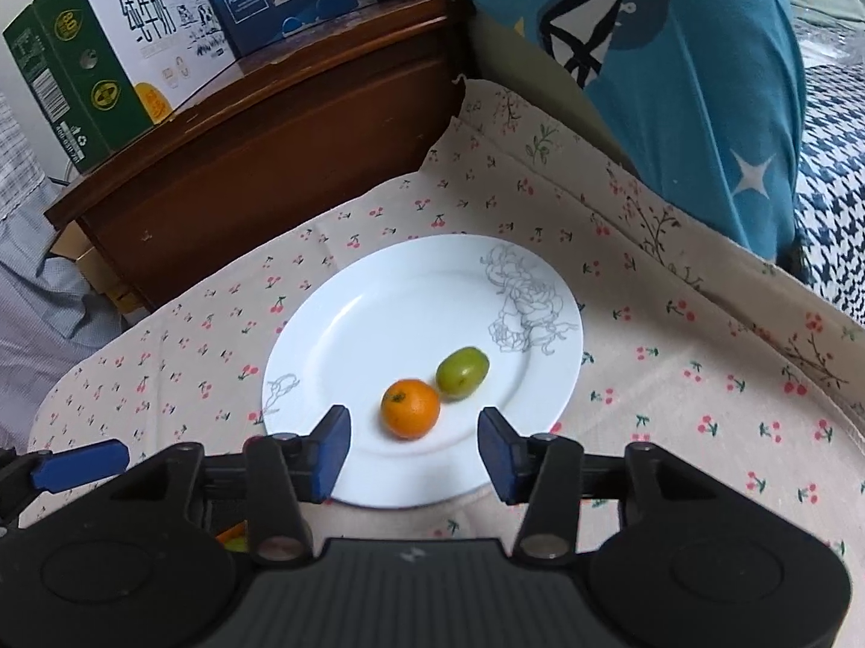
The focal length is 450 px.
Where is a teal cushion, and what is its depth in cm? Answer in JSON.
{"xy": [688, 56], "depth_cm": 13.2}
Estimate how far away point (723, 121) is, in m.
0.140
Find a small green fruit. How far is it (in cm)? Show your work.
Position in the image: (462, 373)
Opposite edges: (440, 392), (484, 353)
Size in pixels = sqrt((484 - 440)**2 + (392 - 353)**2) = 59 px
Physical size ~ 3.2 cm
Depth = focal length * physical size / size in pixels = 450 * 3.2 / 59 = 24.4 cm
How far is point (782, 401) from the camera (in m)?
0.167
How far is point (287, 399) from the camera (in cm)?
27.5
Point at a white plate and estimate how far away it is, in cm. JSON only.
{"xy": [393, 321], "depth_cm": 30.6}
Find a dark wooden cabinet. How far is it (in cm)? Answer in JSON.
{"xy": [260, 158], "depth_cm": 40.8}
